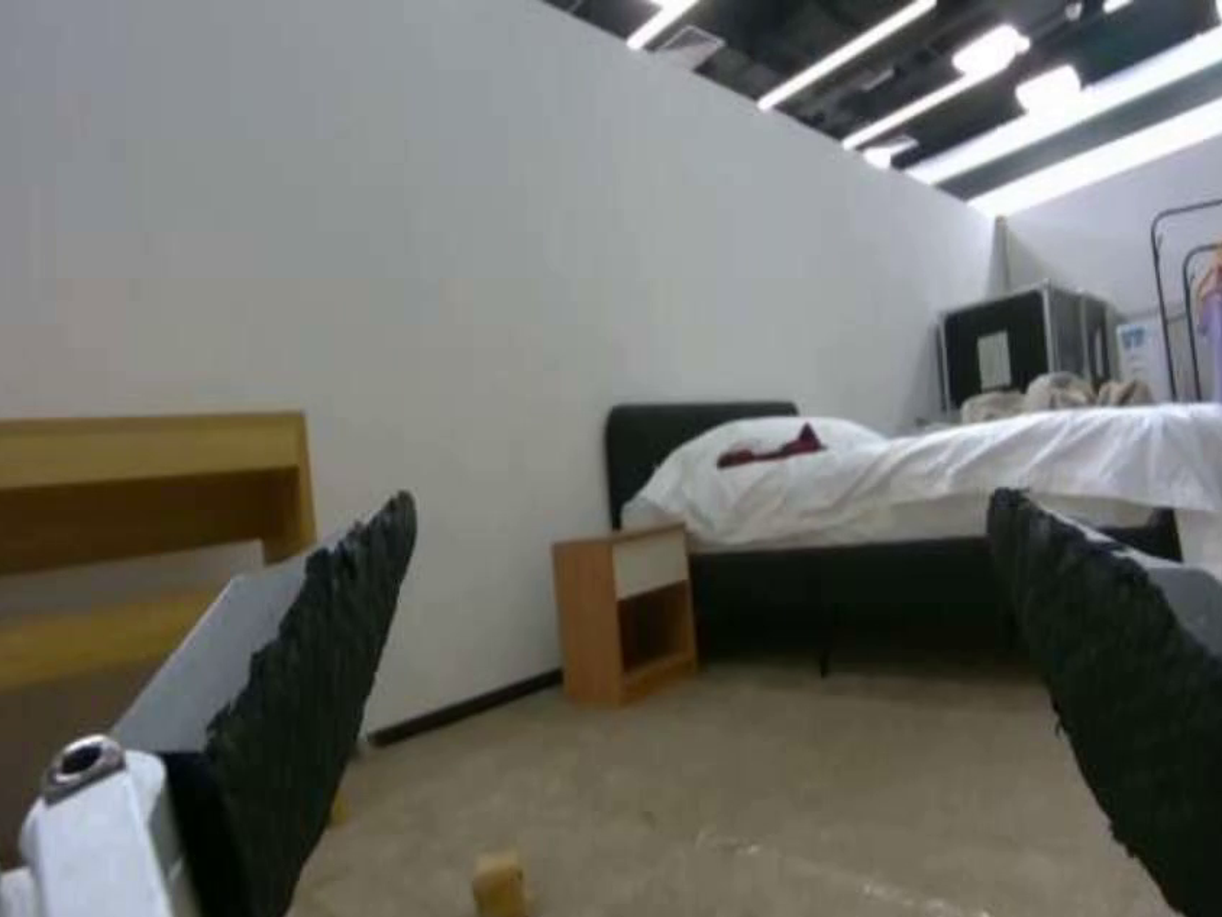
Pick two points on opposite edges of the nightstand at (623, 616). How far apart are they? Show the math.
Real span ≈ 48.1 cm
Endpoints: (558, 623), (691, 610)
Span in pixels = √((691 - 558)² + (623 - 610)²) = 134 px
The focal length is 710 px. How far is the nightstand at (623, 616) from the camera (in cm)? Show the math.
Distance from the camera = focal length × real span / span in pixels = 710 × 48.1 / 134 = 254.9 cm
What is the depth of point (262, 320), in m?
2.14
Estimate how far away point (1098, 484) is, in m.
1.72
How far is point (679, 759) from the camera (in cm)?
182.1
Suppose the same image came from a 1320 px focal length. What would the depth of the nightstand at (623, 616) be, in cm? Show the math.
Distance from the camera = focal length × real span / span in pixels = 1320 × 48.1 / 134 = 473.8 cm
